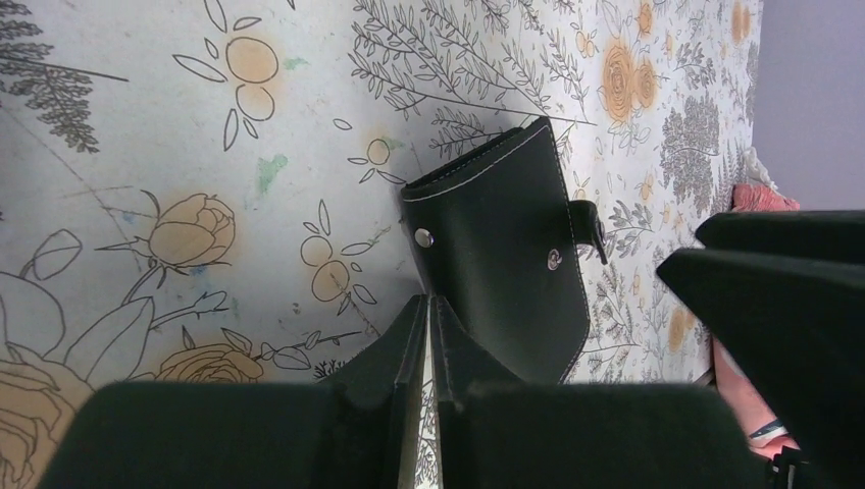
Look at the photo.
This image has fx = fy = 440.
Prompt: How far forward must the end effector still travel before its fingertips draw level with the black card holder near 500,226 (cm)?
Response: The black card holder near 500,226 is 2.3 cm ahead.

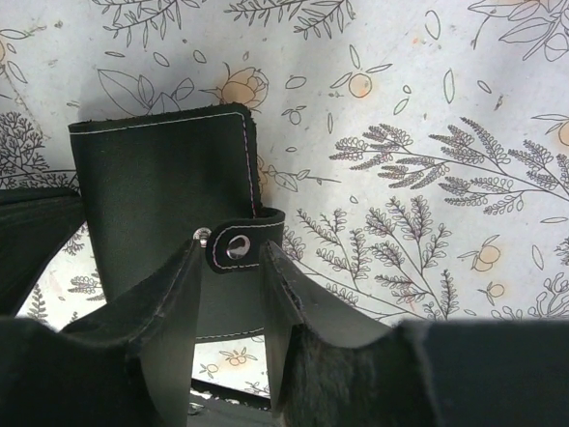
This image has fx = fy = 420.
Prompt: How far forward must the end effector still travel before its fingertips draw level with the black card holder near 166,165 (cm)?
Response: The black card holder near 166,165 is 3.3 cm ahead.

